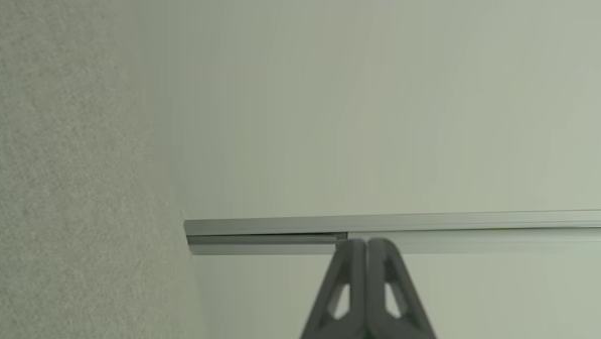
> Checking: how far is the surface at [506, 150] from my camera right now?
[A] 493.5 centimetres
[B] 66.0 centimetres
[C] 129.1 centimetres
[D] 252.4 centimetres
[B] 66.0 centimetres
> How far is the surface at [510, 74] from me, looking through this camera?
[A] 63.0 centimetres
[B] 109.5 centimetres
[A] 63.0 centimetres
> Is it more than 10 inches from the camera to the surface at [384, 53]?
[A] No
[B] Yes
[B] Yes
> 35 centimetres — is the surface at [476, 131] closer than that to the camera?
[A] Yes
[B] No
[B] No
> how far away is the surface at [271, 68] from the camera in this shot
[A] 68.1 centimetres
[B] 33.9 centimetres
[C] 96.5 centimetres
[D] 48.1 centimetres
[A] 68.1 centimetres
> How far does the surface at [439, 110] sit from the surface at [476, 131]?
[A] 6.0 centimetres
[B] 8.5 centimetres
[A] 6.0 centimetres
